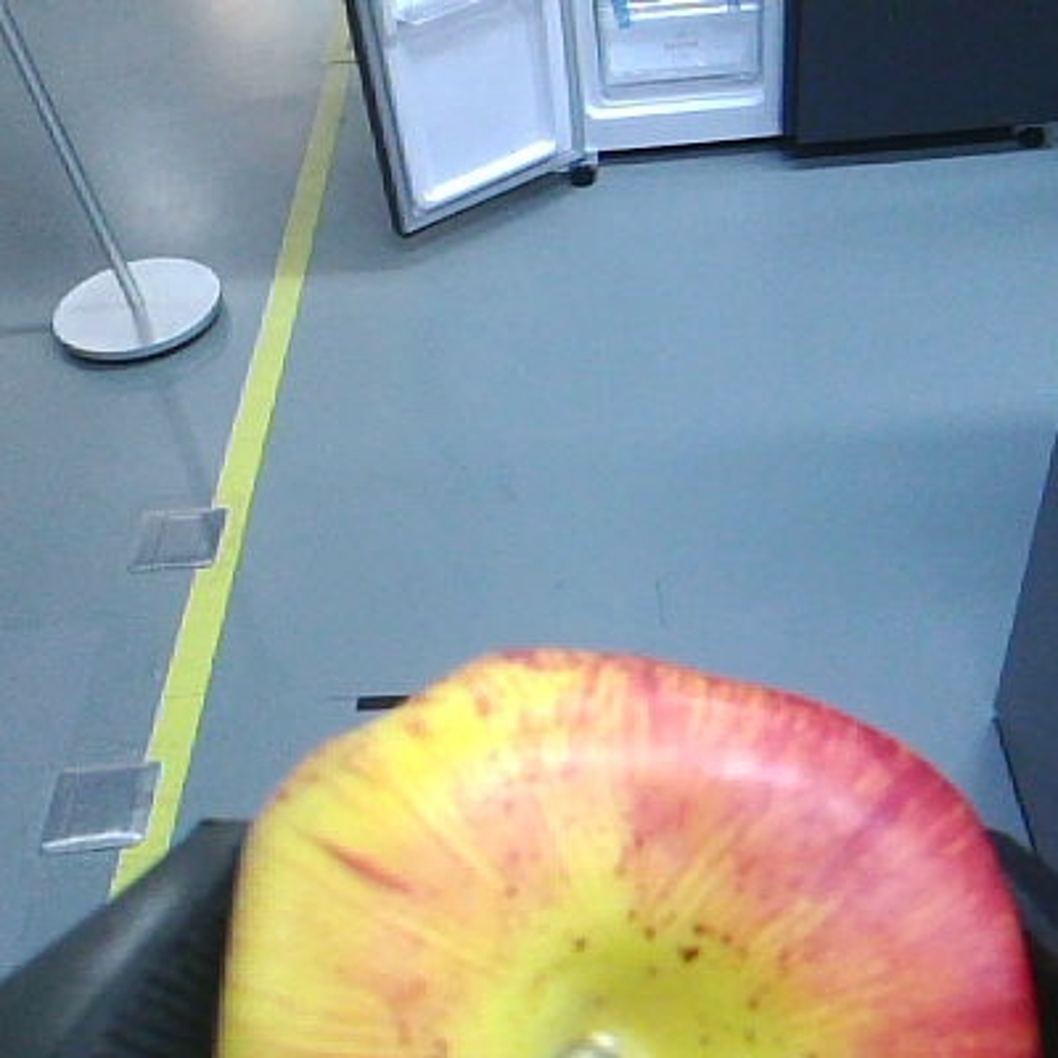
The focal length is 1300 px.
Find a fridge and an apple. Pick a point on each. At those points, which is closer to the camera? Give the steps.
Fridge: pixel (493, 93), depth ≈ 215.7 cm
Apple: pixel (628, 966), depth ≈ 9.1 cm
Depths: 9.1 < 215.7
Closer to the camera: apple
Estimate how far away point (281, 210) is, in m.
2.403
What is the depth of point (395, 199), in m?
2.165
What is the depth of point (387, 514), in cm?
180.1
